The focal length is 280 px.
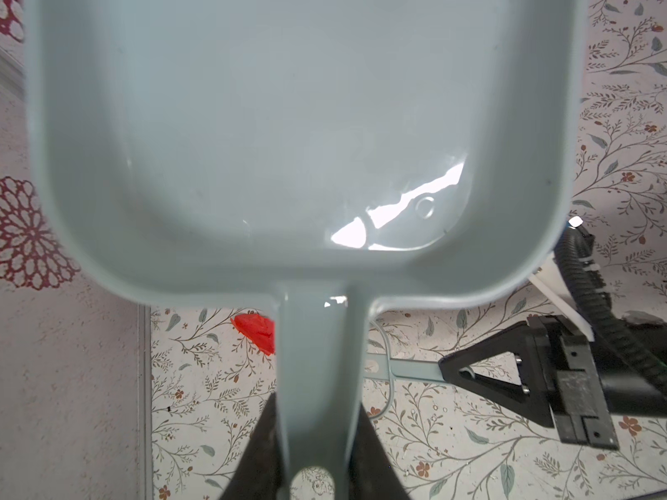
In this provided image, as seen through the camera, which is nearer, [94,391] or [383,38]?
[383,38]

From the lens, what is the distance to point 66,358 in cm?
40.2

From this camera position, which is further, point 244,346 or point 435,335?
point 244,346

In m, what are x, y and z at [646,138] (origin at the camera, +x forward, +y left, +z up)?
(0.462, -0.469, 0.157)

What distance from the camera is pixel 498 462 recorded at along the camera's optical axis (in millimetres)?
356

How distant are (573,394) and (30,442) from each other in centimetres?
58.1

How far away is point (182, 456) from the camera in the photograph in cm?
41.1

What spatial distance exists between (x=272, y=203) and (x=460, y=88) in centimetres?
5.5

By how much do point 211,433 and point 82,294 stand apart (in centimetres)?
31.9

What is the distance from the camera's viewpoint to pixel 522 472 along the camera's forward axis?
35.0 cm

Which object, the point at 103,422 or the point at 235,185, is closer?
the point at 235,185

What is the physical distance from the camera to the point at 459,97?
73 mm

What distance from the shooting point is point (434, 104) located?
73 millimetres

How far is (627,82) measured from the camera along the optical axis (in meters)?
0.499

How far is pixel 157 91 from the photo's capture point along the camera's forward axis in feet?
0.207

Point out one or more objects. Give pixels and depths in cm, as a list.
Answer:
- pale blue dustpan (282, 129): 6.9 cm

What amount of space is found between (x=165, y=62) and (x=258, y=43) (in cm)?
2.2

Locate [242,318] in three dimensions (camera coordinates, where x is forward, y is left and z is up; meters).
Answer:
(0.455, 0.153, -0.107)
